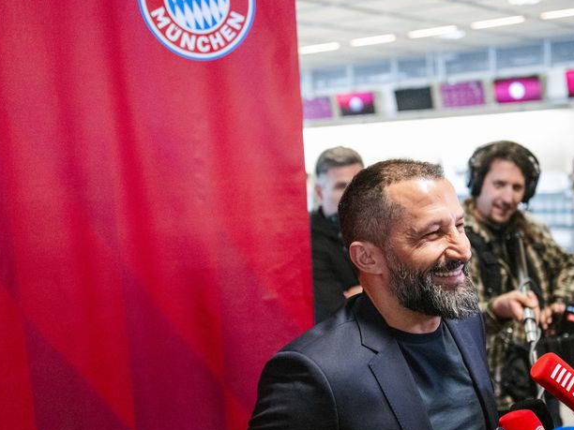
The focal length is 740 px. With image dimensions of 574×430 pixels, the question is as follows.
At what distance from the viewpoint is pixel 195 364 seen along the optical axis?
2082mm

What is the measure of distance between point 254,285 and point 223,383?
0.97ft

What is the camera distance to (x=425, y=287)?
158cm

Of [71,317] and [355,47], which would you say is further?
[355,47]

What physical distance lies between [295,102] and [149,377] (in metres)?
0.88

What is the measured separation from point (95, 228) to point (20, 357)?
36 centimetres

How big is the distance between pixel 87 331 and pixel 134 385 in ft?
0.65

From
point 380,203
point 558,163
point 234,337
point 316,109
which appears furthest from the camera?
point 316,109

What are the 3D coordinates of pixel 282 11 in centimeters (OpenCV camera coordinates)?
(-1, -57, 217)

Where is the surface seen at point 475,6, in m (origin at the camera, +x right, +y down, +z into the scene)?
(2.12, -2.35, 8.29)

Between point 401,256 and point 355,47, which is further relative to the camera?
point 355,47

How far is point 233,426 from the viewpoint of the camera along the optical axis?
2.15 m

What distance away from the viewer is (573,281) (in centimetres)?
304

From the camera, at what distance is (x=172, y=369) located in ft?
6.72

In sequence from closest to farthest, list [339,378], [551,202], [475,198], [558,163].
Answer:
[339,378], [475,198], [551,202], [558,163]

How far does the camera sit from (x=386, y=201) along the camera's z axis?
1.67 meters

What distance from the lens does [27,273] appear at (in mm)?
1842

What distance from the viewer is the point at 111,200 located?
1.95 metres

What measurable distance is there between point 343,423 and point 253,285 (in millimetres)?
808

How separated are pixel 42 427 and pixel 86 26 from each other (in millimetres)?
981

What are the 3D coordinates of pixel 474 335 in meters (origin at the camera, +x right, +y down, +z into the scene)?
(0.46, 0.30, 1.77)

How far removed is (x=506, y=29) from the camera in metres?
9.84
